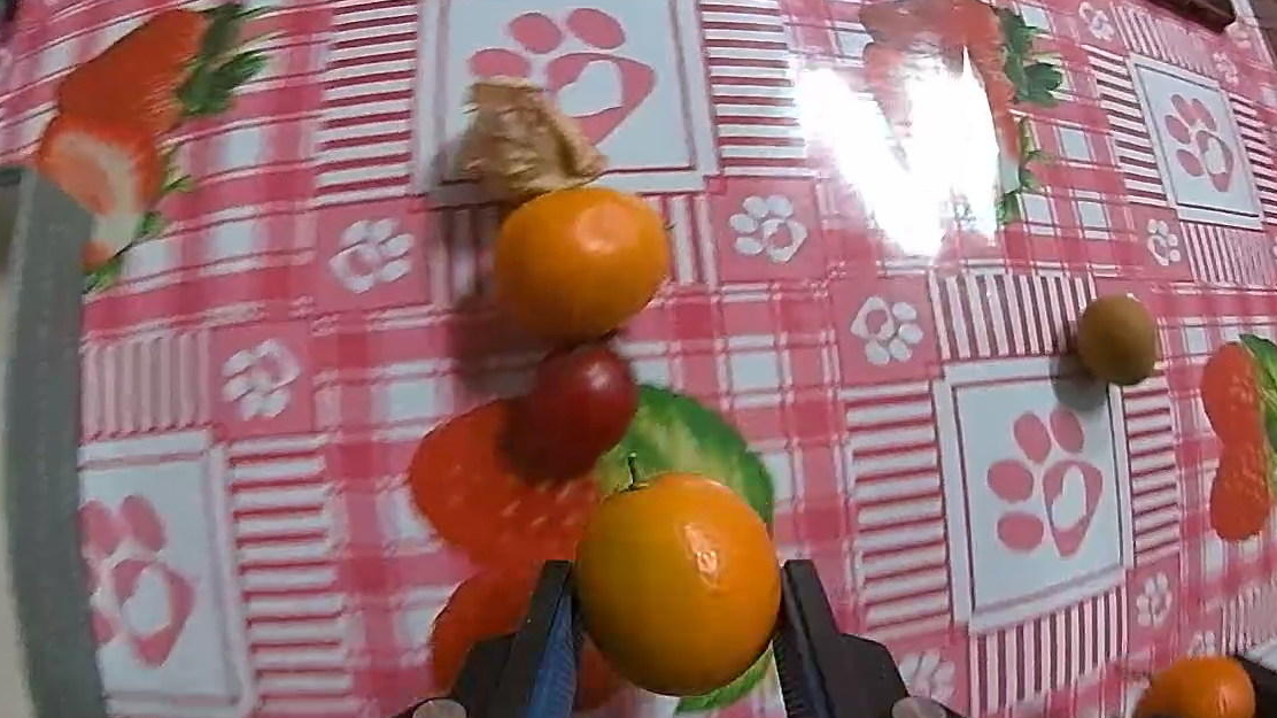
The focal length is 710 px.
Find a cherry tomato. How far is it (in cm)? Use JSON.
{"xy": [574, 412], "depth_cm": 14.3}
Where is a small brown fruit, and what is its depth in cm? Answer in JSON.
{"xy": [1116, 334], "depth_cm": 17.1}
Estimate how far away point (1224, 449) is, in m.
0.201
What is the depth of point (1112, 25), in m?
0.213
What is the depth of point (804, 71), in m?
0.180
